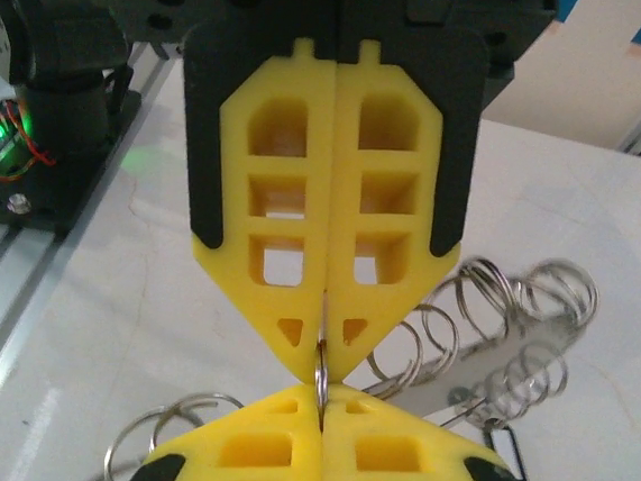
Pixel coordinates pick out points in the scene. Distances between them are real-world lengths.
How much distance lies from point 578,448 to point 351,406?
289 mm

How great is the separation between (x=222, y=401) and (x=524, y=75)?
638 millimetres

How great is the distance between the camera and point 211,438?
0.07 meters

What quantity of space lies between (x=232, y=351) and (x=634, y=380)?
315 millimetres

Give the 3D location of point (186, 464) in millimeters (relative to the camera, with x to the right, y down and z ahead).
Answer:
(-18, 31, 60)

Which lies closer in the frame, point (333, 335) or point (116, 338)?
point (333, 335)

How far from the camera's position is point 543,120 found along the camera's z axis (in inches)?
27.92

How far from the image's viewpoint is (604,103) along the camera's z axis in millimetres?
693

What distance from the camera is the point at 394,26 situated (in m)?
0.07

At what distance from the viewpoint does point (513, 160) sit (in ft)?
1.86

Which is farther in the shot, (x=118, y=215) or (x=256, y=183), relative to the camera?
(x=118, y=215)

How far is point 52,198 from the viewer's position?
31.8 centimetres

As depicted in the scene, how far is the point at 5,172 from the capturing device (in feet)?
1.06

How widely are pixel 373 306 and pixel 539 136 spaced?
2.138 feet

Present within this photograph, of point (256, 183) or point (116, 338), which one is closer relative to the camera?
point (256, 183)

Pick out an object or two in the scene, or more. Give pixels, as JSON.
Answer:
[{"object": "keyring", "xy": [321, 374]}, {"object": "flat silvery key", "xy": [487, 366]}, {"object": "black tag", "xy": [506, 456]}]

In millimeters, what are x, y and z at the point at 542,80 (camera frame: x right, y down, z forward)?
(333, -239, 662)

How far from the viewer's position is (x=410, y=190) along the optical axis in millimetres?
85
